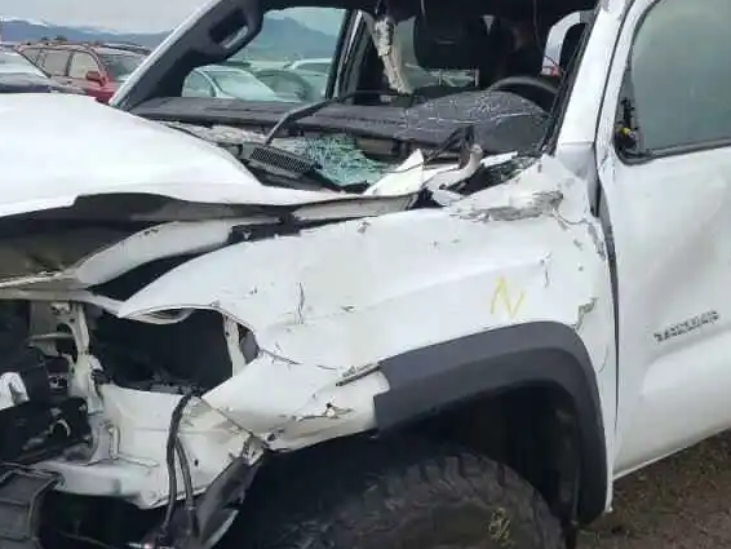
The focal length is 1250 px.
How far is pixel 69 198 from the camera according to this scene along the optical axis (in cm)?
229

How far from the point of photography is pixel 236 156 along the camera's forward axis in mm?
3176

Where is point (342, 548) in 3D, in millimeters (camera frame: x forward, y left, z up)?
(2454, 45, -546)

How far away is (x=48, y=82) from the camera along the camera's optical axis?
17304 mm

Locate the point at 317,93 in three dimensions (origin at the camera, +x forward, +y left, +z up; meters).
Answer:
(4.46, 0.17, 0.63)

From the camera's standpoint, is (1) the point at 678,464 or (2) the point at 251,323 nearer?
(2) the point at 251,323

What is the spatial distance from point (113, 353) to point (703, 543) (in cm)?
268

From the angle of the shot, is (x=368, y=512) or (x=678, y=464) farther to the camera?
(x=678, y=464)

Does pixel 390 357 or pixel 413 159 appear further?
pixel 413 159

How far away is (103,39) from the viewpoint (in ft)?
73.0

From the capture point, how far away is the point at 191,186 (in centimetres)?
240

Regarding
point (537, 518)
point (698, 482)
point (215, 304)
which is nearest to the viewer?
point (215, 304)

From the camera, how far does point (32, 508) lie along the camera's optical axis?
2233 millimetres

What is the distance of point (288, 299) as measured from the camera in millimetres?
2378

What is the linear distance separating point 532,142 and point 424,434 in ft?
2.63

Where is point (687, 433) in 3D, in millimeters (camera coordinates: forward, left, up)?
(3511, -909, -449)

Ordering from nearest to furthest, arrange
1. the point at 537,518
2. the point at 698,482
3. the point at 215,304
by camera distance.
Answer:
the point at 215,304 → the point at 537,518 → the point at 698,482

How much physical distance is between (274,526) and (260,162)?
103 cm

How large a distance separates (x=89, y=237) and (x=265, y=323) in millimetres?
368

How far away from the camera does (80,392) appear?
242 cm

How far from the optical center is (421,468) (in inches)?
103

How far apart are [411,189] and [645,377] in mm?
945

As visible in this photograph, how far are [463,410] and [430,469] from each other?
0.38 meters
